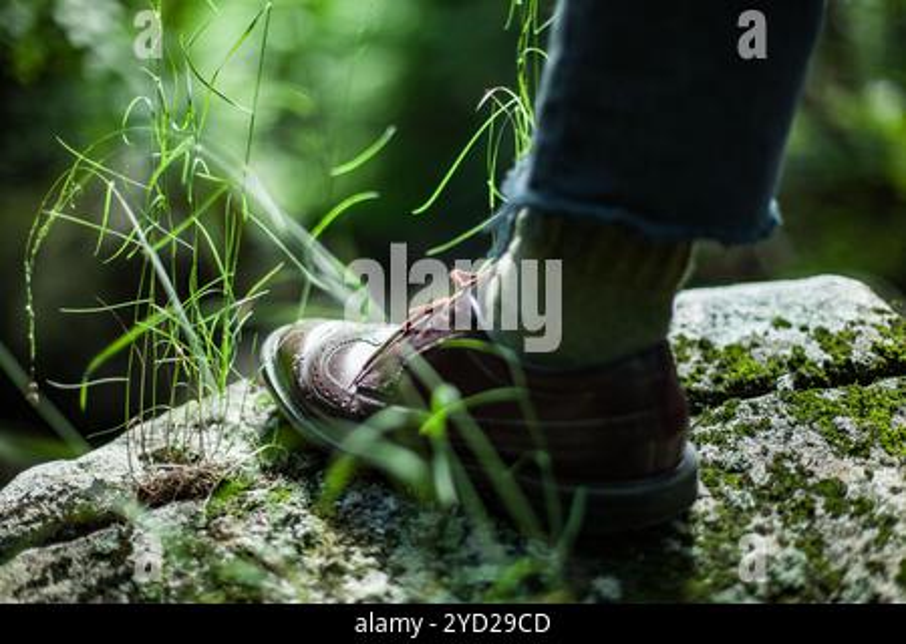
camera-to-brown leather shoe @ (568,407) distance = 95.0 cm
camera-to-green sock @ (594,286) distance = 93.1 cm
the shoe sole @ (596,504) to the green sock @ (594,286) straight line = 14.1 cm
farther one between the shoe sole @ (596,504) and point (749,318) = Point (749,318)
lens-to-point (764,206) distance = 89.0 cm
point (327,508) range from camera = 102.1 cm
range to point (341,421) = 104.4 cm
